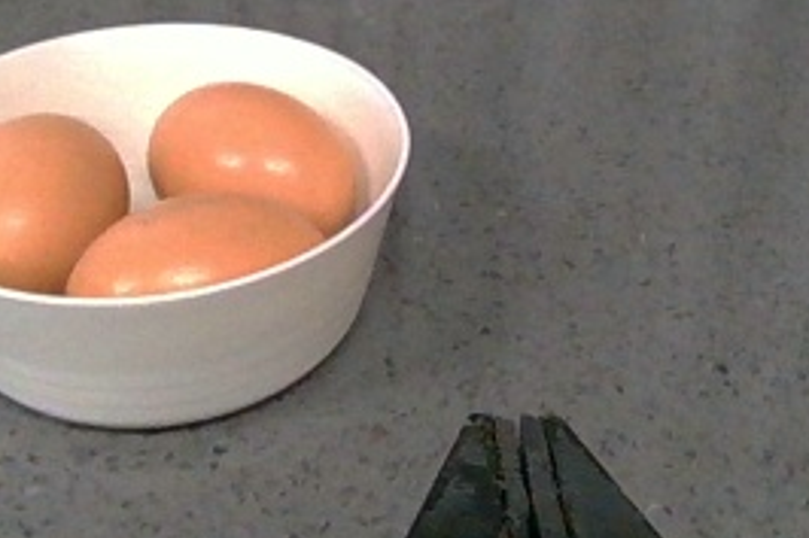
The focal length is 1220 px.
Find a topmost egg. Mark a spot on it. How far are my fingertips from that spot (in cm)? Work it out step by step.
Where the fingertips would meet: pixel (483, 451), depth ≈ 10.0 cm
Topmost egg: pixel (226, 135), depth ≈ 28.7 cm
Forward = object depth - fingertip depth = 28.7 - 10.0 = 18.7 cm
Right of the fingertips ≈ -4.6 cm
Down from the fingertips ≈ -3.3 cm
Total distance = √(forward² + right² + down²) = √(18.7² + (-4.6)² + (-3.3)²) = 19.5 cm
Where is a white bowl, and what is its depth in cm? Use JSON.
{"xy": [193, 354], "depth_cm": 23.7}
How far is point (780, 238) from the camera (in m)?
0.323
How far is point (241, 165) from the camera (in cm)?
28.1
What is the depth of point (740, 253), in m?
0.318
